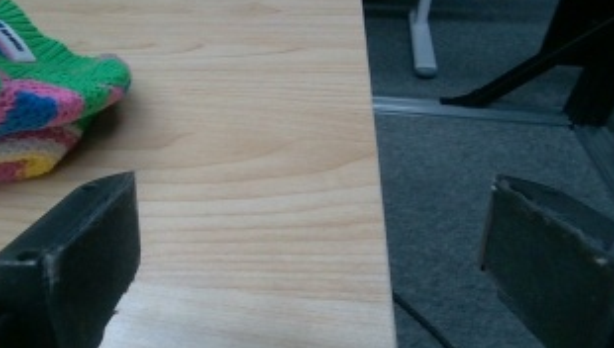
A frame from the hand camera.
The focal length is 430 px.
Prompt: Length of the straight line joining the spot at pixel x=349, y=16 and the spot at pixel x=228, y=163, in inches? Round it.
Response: ~7 inches

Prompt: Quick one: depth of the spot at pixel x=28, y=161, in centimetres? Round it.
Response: ~17 centimetres

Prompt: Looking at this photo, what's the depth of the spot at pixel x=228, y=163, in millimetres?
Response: ~197 millimetres

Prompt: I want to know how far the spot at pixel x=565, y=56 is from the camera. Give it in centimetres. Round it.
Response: ~117 centimetres

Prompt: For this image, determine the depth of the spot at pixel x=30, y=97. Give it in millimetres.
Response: ~146 millimetres

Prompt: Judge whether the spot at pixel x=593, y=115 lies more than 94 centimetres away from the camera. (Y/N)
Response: Y

